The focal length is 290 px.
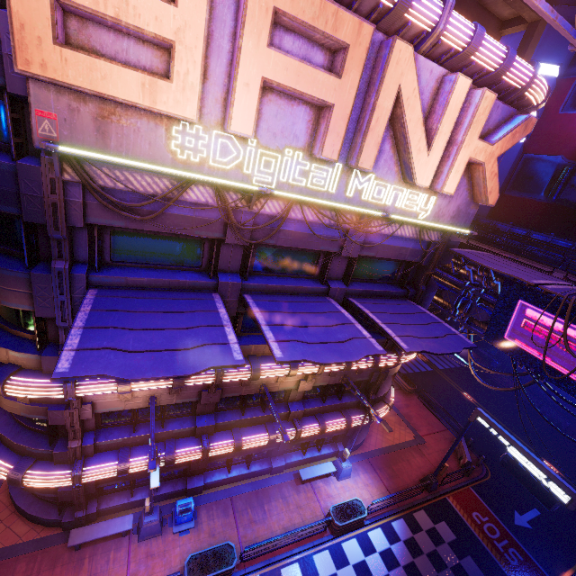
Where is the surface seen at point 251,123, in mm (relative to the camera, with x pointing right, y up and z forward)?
(-930, 4193, 7352)

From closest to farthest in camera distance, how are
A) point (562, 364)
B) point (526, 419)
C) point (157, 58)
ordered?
point (157, 58), point (562, 364), point (526, 419)

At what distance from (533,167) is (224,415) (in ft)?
161

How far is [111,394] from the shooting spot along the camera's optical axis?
11305 mm

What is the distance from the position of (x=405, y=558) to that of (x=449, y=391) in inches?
745

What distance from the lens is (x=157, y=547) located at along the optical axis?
44.8 feet

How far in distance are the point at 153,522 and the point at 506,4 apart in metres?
28.7

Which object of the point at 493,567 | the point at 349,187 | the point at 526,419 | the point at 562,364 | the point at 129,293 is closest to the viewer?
the point at 129,293

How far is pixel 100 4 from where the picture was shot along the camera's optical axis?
18.0 ft

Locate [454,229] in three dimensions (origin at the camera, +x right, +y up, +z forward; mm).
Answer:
(6950, 2467, 12055)

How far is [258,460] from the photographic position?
17875 millimetres

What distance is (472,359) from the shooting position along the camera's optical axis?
19250mm

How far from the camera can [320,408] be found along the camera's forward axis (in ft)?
55.8

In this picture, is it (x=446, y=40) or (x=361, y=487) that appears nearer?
(x=446, y=40)

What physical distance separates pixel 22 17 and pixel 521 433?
3977 cm

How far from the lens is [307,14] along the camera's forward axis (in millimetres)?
6766

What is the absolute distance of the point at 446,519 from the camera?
18.3 metres

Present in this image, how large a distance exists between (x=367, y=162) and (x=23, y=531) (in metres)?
21.2

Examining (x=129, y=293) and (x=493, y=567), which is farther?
(x=493, y=567)

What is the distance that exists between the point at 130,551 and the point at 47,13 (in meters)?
19.2

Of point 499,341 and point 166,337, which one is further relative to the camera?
point 499,341

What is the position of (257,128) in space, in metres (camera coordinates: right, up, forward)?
(-0.84, 4.46, 8.05)

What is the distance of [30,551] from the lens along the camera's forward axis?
12539 mm
